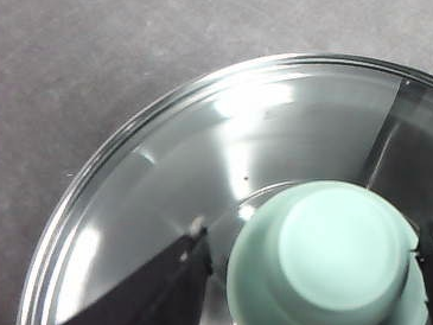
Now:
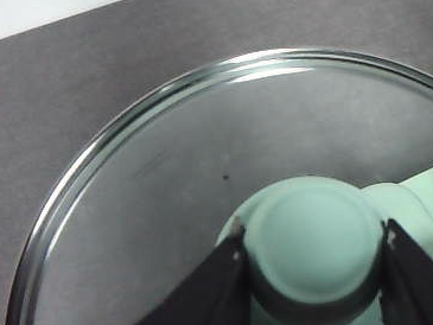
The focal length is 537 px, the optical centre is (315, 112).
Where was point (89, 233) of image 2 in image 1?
moved
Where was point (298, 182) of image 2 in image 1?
moved
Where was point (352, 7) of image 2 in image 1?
out of view
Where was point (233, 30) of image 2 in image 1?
out of view
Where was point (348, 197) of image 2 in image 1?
moved
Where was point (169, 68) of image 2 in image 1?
out of view
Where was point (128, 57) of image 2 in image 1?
out of view
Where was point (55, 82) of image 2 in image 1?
out of view
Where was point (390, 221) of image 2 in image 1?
on the gripper
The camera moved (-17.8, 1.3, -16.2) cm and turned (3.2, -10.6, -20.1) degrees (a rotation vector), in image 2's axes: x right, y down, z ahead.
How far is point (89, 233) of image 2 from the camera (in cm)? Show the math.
Match in image 1: it moved, so can't triangulate
Depth by eye ≈ 15.9 cm
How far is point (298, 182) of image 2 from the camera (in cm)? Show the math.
Match in image 1: it moved, so can't triangulate
Depth by eye ≈ 11.7 cm
